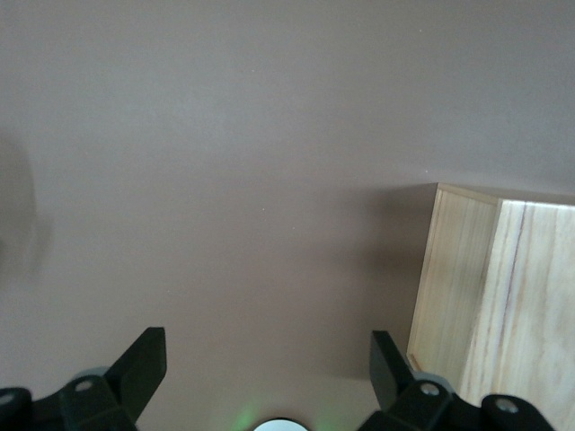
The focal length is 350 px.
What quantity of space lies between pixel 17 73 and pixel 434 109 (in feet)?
2.426

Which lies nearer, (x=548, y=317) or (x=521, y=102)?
(x=548, y=317)

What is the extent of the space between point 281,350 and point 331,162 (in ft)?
1.251

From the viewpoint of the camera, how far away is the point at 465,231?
503mm

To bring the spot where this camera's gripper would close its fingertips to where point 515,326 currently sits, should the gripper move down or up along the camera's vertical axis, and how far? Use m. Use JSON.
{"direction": "down", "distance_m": 0.076}

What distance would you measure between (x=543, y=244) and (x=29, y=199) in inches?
33.25

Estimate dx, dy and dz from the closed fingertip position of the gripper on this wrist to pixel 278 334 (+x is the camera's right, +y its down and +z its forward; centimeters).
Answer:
(-1.2, 16.6, 52.4)

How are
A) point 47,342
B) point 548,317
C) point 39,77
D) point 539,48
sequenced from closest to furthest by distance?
1. point 548,317
2. point 539,48
3. point 39,77
4. point 47,342

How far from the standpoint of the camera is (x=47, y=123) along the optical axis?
0.631 meters

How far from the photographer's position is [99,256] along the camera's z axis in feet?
2.210

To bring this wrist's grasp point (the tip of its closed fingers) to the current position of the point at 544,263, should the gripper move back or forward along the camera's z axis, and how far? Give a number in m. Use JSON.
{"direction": "forward", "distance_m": 0.262}

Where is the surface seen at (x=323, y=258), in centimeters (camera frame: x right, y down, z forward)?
(6.3, 7.3, 65.6)

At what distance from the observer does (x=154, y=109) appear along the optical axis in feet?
2.029

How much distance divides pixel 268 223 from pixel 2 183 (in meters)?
0.511

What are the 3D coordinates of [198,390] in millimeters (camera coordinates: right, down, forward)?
(-191, 355, 718)

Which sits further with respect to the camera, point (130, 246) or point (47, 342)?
point (47, 342)

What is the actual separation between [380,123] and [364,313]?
35.7cm

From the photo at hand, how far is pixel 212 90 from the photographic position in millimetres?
608

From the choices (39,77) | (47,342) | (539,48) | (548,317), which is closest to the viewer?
(548,317)

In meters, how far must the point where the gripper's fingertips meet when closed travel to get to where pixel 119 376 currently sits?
0.067

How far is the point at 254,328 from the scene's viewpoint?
0.688 meters

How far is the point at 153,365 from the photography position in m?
0.140

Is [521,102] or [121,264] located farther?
[121,264]

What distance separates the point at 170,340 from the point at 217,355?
100 mm

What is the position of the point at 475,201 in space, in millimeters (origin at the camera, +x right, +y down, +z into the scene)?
(257, -25, 480)

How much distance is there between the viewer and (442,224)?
0.589 metres

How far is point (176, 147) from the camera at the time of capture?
2.065 ft
